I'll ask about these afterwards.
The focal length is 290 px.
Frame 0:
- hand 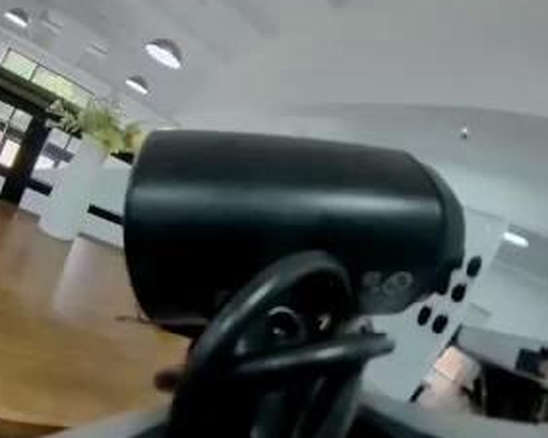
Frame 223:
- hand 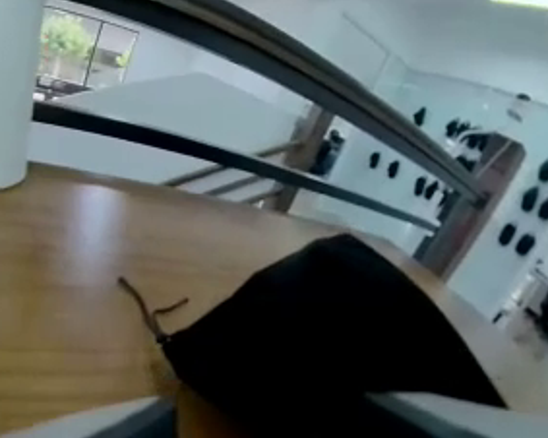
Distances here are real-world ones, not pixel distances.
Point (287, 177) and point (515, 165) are 124 centimeters apart.
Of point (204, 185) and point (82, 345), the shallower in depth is point (82, 345).
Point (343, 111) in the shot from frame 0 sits 287 centimeters from the camera.
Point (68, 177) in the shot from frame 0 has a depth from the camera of 61 centimeters.
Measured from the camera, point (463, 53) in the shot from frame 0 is 178 centimeters away.
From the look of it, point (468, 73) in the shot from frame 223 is 340 centimeters from the camera.
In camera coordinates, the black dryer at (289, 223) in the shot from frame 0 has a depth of 10 centimeters.
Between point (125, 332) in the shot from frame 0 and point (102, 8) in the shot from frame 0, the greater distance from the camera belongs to point (102, 8) in the shot from frame 0.
